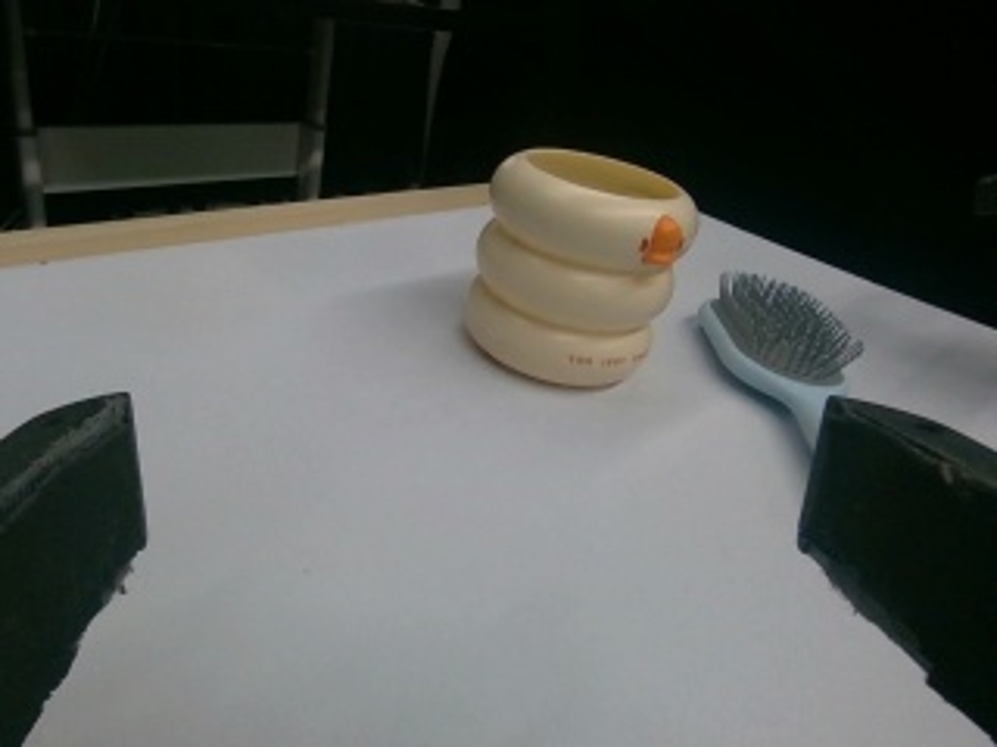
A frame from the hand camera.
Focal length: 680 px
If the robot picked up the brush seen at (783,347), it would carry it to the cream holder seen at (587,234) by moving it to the left in the frame.
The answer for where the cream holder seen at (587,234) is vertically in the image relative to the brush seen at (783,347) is up.
